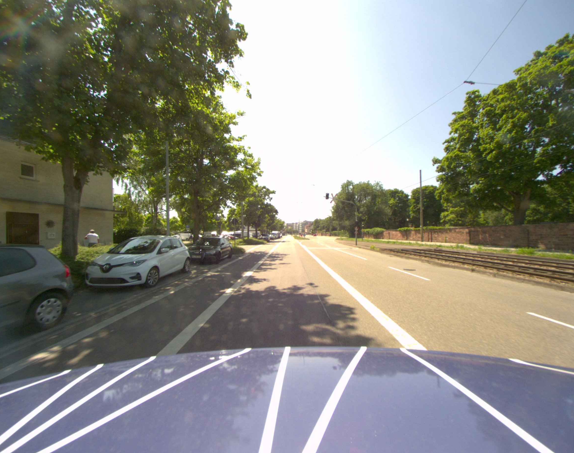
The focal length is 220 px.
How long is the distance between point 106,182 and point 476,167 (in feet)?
97.3

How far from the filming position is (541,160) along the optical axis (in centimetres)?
1896

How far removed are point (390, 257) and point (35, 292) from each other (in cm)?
1779

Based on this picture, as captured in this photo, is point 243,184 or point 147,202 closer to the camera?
point 243,184

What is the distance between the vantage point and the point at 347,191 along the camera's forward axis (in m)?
72.4

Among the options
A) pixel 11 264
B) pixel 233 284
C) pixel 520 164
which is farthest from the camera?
pixel 520 164

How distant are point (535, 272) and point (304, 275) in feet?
32.4

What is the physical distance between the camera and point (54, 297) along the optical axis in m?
3.90

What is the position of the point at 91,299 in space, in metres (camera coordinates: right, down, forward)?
(-5.30, 1.97, 6.05)

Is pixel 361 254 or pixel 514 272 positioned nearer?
pixel 514 272

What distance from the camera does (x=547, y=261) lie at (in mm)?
12352

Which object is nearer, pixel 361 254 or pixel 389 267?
pixel 389 267

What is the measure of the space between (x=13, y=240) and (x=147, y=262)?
10956 millimetres

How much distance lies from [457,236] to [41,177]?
37650mm

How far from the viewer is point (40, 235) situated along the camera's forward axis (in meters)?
12.7

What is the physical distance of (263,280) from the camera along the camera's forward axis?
26.6 feet

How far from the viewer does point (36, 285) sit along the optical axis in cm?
370

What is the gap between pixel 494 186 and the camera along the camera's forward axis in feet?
58.8

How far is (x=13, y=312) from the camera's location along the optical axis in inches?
130

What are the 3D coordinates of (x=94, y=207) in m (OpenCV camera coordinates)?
(-13.40, -1.31, 15.80)

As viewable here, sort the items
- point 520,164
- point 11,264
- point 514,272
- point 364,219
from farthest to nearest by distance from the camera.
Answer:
point 364,219, point 520,164, point 514,272, point 11,264

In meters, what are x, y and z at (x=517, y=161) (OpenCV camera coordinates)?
(16.71, -4.70, 16.41)

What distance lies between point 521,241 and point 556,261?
938 centimetres
